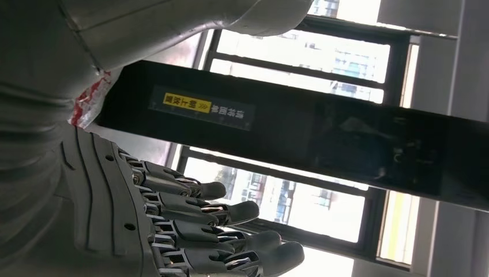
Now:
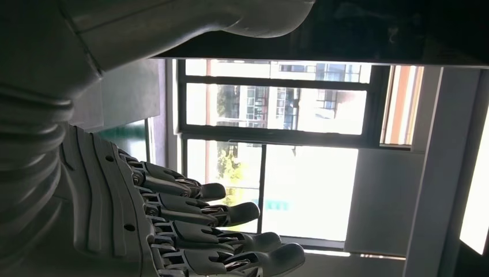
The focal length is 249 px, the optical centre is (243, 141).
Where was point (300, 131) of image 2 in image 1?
[290, 227]
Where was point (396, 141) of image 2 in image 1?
[393, 257]
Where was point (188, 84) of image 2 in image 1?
[189, 158]
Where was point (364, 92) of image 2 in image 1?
[361, 197]
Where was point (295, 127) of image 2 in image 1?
[287, 218]
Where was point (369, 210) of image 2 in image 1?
out of view
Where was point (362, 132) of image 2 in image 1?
[358, 240]
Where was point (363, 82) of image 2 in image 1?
[360, 189]
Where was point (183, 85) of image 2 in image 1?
[185, 158]
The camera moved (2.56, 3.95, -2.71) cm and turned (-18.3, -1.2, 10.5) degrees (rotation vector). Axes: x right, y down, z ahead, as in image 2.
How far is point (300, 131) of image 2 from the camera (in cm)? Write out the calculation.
Match in image 1: (290, 227)
Lens distortion: small
With the camera's turn undone = (290, 227) rotated by (18.3, 1.2, -10.5) degrees = (300, 135)
Disparity in y = 135 - 131 = 4 px, too small to triangulate
Estimated depth ~ 266.8 cm
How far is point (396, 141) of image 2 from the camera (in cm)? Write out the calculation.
Match in image 1: (393, 257)
Lens distortion: small
With the camera's turn undone = (393, 257) rotated by (18.3, 1.2, -10.5) degrees = (399, 144)
Disparity in x = 399 - 396 = 3 px, too small to triangulate
Estimated depth ~ 248.9 cm
